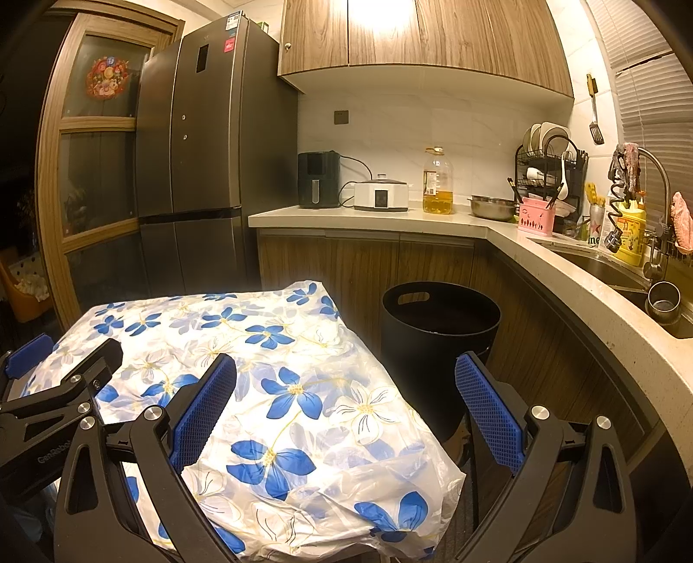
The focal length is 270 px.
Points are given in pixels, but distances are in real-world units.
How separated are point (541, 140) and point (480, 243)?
25.43 inches

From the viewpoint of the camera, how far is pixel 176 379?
33.8 cm

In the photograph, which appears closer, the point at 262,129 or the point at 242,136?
the point at 242,136

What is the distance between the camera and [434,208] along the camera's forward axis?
122.3 centimetres

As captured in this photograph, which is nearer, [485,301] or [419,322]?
[485,301]

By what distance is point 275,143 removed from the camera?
1.210 metres

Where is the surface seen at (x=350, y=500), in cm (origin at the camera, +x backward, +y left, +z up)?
(-20.6, -0.6, -22.2)

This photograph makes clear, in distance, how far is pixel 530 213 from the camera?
2.757 ft

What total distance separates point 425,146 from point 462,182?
0.291m

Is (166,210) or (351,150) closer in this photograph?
(166,210)

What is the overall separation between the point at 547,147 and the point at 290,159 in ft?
4.477

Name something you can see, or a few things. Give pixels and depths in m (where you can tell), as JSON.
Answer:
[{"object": "L-shaped counter", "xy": [431, 220], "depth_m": 0.943}, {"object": "black round trash bin", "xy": [439, 329]}, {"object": "sink", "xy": [606, 264]}]

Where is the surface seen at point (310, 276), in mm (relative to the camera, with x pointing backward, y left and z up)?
(-1129, 144, 31)

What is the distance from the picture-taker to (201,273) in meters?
1.100

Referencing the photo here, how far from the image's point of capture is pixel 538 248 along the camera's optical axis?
0.567 m

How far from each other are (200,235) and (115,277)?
26.32 inches

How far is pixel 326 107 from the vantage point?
1.356m

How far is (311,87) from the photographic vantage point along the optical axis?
4.084 ft
